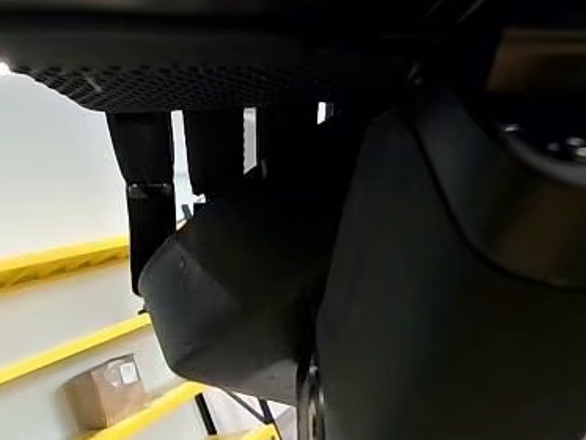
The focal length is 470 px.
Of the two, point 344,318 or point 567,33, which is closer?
point 567,33

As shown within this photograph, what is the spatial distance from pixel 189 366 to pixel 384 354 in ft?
0.158

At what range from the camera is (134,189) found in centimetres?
11.5

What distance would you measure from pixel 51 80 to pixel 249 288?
0.050m

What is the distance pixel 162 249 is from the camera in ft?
0.354

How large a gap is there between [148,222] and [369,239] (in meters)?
0.077

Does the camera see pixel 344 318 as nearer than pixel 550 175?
No

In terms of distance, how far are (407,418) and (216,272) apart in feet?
0.148

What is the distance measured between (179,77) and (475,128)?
0.141 feet

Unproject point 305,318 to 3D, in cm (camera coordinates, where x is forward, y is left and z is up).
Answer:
(9.0, -0.2, -1.8)

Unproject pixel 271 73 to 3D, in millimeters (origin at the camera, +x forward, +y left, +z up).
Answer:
(67, 3, 21)

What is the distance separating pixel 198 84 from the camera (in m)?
0.073

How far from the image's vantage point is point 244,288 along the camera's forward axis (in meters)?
0.091

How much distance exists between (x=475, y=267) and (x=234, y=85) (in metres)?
0.043

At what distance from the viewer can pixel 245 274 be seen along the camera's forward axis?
0.092 meters

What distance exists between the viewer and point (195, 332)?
9.6cm

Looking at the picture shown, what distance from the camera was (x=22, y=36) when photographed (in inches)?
2.31

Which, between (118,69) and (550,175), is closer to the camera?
(550,175)

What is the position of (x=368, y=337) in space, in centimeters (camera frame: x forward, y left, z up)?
(6.9, -1.0, -1.6)

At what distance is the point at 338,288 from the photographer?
3.03 inches

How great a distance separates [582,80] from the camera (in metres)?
0.052
